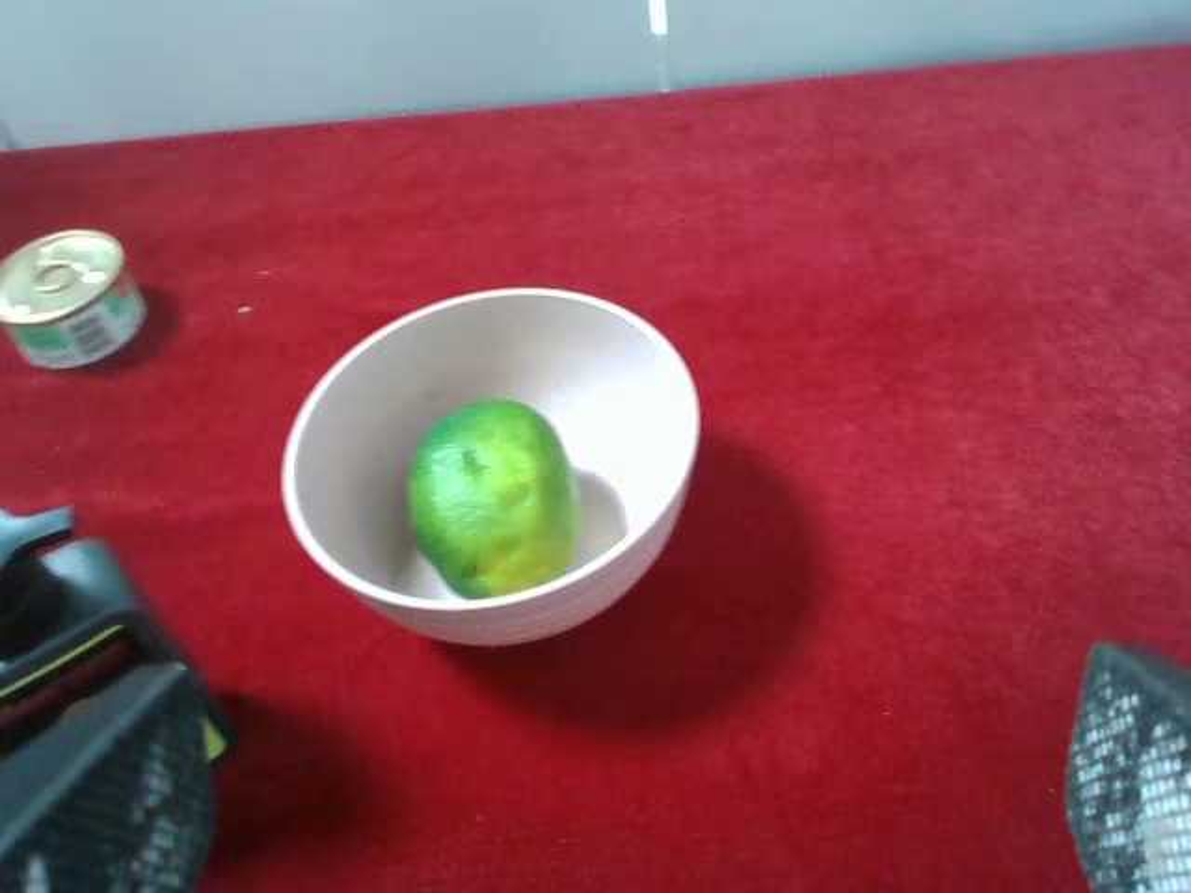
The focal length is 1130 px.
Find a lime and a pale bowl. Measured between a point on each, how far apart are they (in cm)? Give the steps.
Lime: pixel (494, 495), depth ≈ 40.5 cm
Pale bowl: pixel (633, 363), depth ≈ 44.3 cm
Offset in the image plane ≈ 7.2 cm
Depth offset = 44.3 − 40.5 = 3.8 cm
Straight-line distance = √(offset in the image plane² + depth offset²) = √(7.2² + 3.8²) = 8.1 cm
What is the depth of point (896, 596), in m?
0.43
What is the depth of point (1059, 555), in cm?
42.9
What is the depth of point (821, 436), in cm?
47.8
